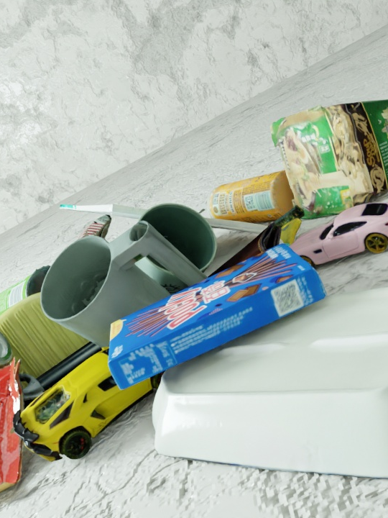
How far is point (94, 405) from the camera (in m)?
0.514
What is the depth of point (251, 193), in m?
0.811
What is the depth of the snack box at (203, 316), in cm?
48.9
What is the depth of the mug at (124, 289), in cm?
59.3
